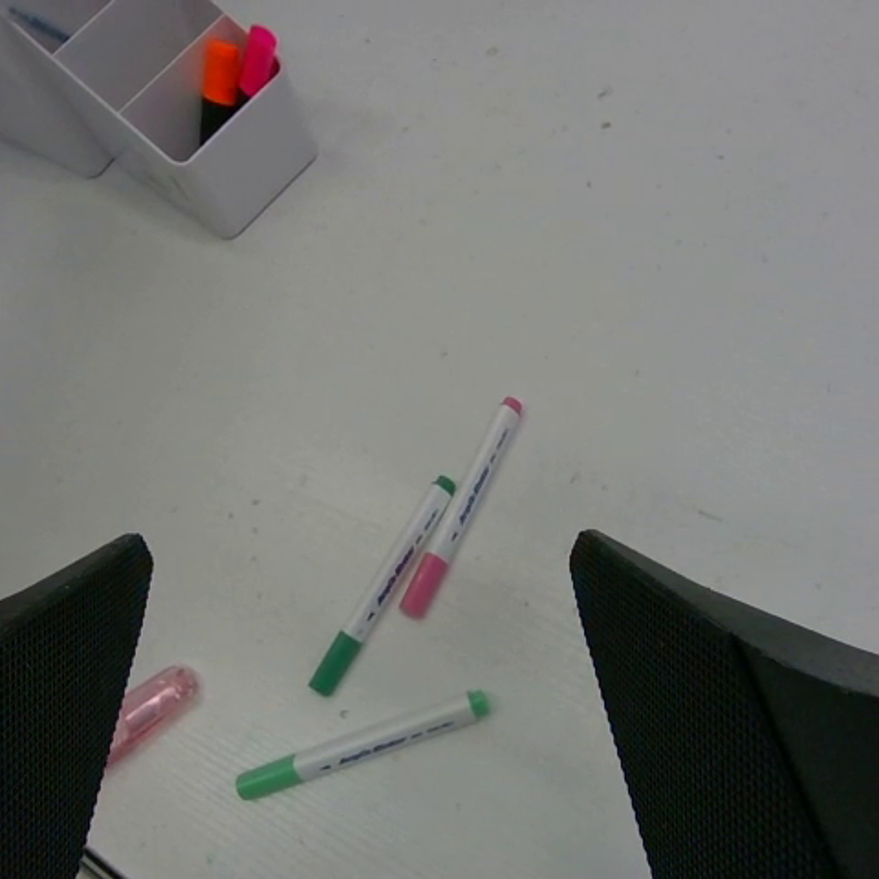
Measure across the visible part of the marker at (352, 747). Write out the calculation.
Physical size ≈ 12.2 cm
Edge pixels: (236, 789), (487, 701)
Size in the image = √((487 − 236)² + (789 − 701)²) = 266 px
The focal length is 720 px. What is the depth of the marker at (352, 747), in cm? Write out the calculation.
Distance from the camera = focal length × physical size / size in the image = 720 × 12.2 / 266 = 33.0 cm
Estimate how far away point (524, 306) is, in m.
0.40
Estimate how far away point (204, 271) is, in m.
0.48
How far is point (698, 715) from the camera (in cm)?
9.4
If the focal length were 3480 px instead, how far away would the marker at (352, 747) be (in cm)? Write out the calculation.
Distance from the camera = focal length × physical size / size in the image = 3480 × 12.2 / 266 = 159.6 cm
